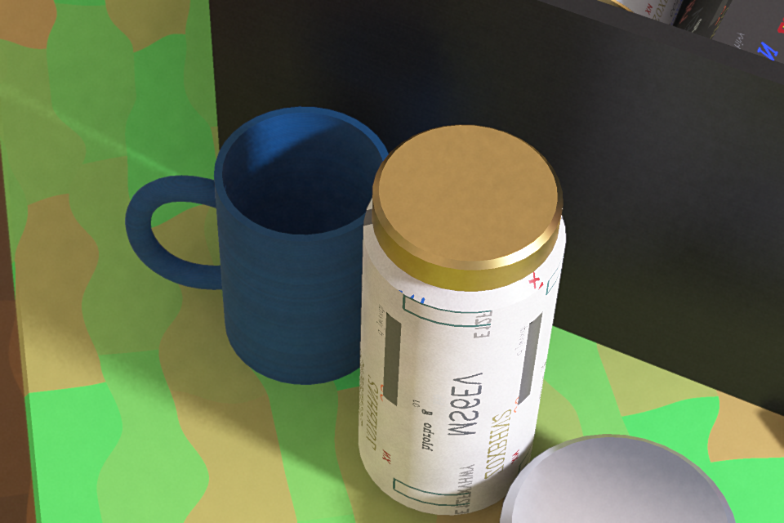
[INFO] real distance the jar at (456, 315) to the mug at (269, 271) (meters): 0.108
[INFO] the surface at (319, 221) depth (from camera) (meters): 0.734
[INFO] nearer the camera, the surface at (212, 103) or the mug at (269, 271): mug at (269, 271)
